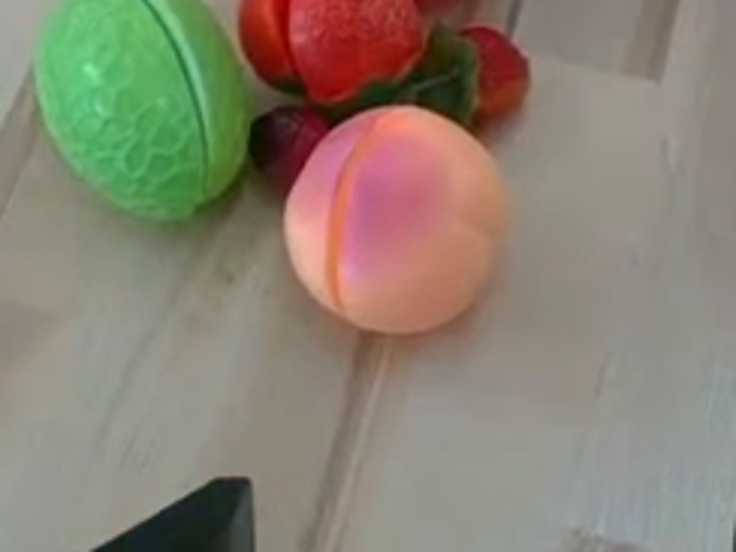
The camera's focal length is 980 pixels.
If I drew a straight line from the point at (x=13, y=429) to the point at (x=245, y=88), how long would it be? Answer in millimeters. 109 millimeters
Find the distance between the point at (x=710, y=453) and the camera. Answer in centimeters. 23.5 centimeters
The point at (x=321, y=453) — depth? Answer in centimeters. 24.2 centimeters
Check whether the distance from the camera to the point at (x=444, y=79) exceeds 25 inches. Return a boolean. false
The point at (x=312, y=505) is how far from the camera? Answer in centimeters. 23.7 centimeters
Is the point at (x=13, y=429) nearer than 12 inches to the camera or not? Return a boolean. true
